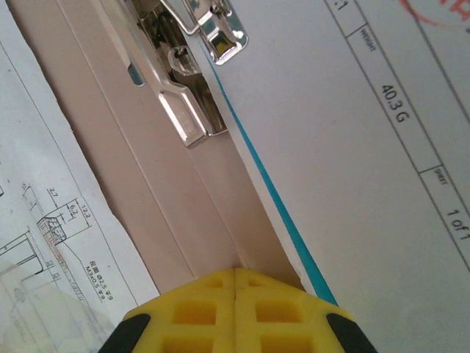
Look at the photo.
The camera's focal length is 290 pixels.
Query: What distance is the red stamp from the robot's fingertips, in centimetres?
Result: Estimated at 8.6 cm.
